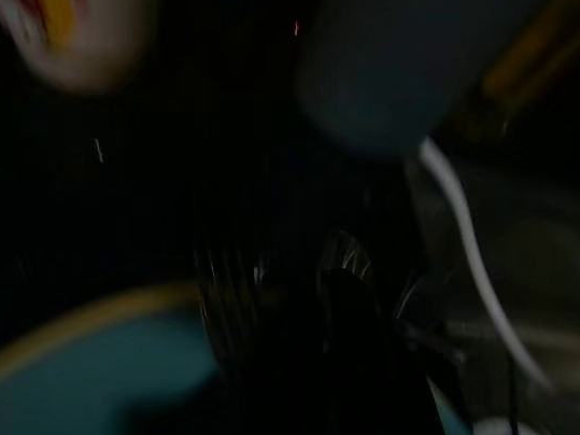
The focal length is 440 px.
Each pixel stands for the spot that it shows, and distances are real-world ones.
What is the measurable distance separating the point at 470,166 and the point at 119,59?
271mm

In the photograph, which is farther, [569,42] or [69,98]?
[569,42]

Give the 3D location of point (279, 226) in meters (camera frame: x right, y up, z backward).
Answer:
(-0.006, -0.005, -0.243)

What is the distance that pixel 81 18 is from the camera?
20.7 cm

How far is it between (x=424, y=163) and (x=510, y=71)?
8.8 centimetres

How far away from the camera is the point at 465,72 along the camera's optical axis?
247 mm

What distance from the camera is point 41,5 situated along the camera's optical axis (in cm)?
20.3

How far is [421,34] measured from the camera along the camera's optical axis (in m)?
0.227

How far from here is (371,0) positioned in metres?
0.227

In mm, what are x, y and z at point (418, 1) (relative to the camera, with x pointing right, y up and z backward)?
(63, 105, -215)

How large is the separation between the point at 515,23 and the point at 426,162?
12.2cm

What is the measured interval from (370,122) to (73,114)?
173 mm

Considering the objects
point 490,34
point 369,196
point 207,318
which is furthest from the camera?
point 369,196

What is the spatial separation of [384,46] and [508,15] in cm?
6.1

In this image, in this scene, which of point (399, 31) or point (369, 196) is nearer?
point (399, 31)

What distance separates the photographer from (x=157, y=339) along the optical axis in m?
0.137

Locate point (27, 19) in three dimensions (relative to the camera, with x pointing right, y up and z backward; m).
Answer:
(-0.125, 0.094, -0.211)

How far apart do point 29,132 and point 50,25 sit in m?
0.055

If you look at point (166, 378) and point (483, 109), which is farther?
point (483, 109)

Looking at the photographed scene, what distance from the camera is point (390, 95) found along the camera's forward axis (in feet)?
0.845

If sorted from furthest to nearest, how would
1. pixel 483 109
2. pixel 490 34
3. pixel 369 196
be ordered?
pixel 483 109
pixel 369 196
pixel 490 34

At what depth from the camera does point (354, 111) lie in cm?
27.3

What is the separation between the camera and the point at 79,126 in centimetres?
23.9
